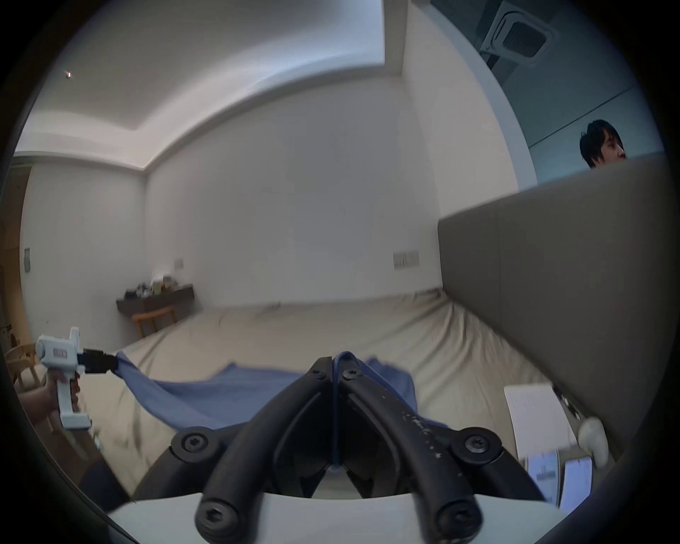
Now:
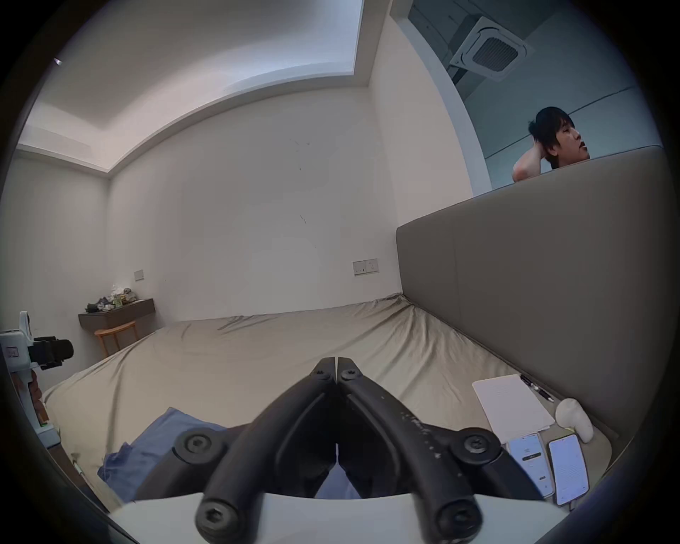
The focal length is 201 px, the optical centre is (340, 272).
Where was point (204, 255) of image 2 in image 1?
[244, 244]
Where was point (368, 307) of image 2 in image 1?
[406, 301]
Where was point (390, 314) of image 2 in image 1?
[429, 309]
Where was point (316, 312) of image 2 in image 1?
[353, 303]
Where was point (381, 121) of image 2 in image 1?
[419, 109]
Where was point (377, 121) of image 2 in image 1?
[415, 109]
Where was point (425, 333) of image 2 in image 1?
[463, 331]
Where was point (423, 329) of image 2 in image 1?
[460, 327]
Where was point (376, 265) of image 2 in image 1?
[416, 258]
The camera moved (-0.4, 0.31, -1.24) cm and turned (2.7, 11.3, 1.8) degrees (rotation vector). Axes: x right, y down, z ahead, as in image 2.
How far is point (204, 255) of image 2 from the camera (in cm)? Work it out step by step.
Same point in image 1: (244, 244)
Lens distortion: too large to triangulate
Depth by eye ≈ 137.0 cm
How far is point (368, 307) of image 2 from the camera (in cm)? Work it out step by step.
Same point in image 1: (406, 301)
Lens distortion: small
Corrected for the turn = (406, 301) rotated by (-2.7, -11.3, -1.8) degrees = (366, 308)
Disparity in x = 366 - 368 = -2 px, too small to triangulate
Depth by eye ≈ 129.0 cm
